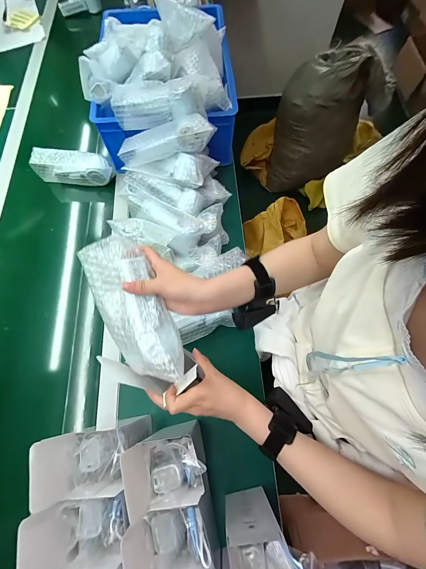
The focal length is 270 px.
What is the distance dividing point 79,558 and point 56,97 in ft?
5.103

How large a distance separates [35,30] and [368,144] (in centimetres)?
173.9

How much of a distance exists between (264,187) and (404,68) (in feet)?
3.456

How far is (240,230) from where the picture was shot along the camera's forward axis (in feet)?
2.229

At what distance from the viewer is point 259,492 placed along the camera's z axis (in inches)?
18.43

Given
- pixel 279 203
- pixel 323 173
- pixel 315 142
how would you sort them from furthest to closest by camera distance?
1. pixel 323 173
2. pixel 315 142
3. pixel 279 203

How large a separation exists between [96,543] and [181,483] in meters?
0.121

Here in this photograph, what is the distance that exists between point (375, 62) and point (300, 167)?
0.500 m

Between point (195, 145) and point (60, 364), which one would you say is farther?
point (60, 364)

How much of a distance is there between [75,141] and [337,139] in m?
1.364

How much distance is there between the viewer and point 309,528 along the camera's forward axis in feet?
2.647

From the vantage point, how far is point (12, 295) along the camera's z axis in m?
1.091

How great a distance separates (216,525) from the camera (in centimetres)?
47.6

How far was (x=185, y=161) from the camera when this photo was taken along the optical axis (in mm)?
582

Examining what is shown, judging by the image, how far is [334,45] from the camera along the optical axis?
2.041 meters

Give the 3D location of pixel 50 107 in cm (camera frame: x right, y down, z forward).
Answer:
(-73.7, -80.2, 121.0)

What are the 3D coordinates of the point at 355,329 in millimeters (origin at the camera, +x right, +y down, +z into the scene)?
(135, 43, 254)

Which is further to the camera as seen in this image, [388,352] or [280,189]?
[280,189]

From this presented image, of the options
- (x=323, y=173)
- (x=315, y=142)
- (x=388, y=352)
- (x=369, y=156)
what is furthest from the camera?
(x=323, y=173)

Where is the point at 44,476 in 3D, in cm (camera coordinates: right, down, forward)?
(-19.6, 22.3, 31.1)

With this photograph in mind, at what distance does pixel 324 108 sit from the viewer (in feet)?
4.106

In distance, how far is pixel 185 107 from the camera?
566 mm

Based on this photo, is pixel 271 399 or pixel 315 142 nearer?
pixel 271 399
